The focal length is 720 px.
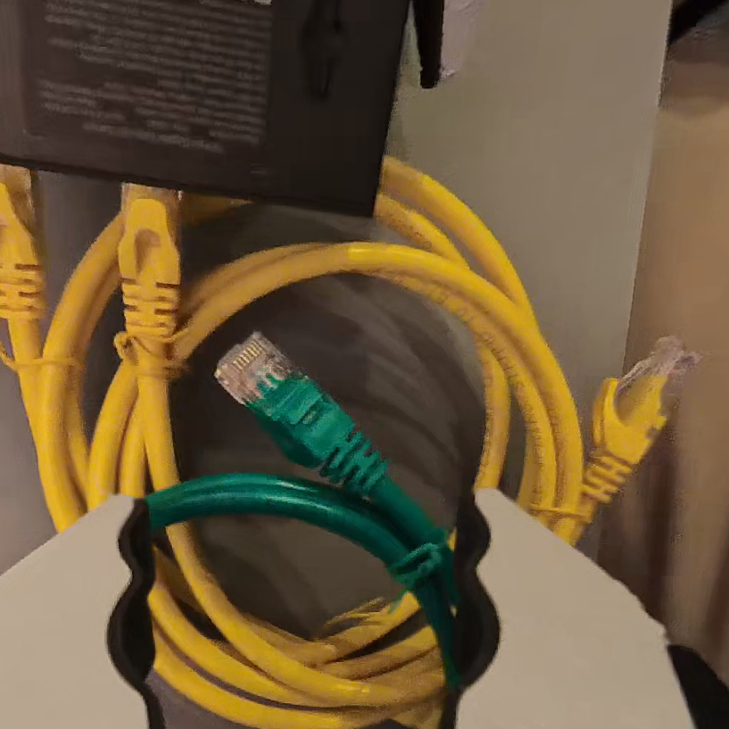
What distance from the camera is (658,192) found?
27.0cm

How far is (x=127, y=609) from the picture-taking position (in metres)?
0.09

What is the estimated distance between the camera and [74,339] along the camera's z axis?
150 millimetres

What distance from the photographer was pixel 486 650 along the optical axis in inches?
3.44

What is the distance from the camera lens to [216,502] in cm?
14.2

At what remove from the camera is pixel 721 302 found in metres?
0.26

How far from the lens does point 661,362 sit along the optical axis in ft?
0.58

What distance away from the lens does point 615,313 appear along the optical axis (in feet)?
0.72
